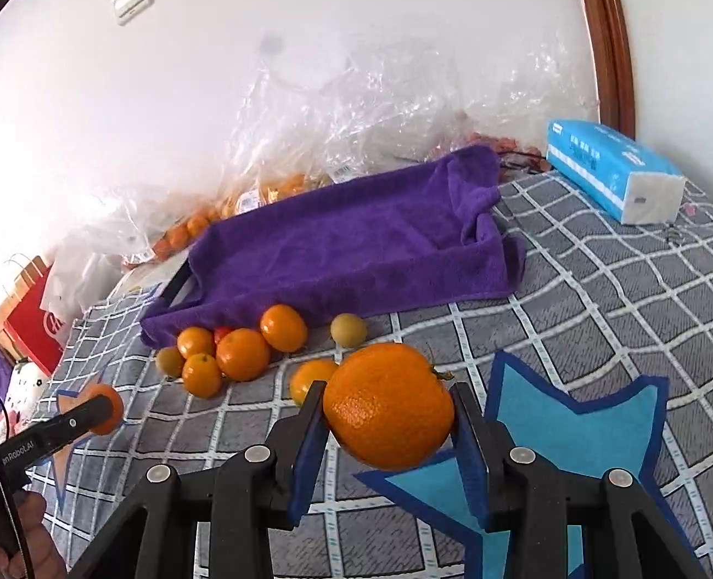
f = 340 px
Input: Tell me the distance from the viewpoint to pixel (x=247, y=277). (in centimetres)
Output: ~34.6 cm
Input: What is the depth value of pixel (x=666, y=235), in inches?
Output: ~7.8 in
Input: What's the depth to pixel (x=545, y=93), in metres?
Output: ~0.368 m
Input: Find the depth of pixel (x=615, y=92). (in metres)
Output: ~0.385 m
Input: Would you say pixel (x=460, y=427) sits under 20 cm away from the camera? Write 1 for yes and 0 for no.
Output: 1
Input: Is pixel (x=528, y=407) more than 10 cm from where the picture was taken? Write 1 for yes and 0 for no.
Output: 1
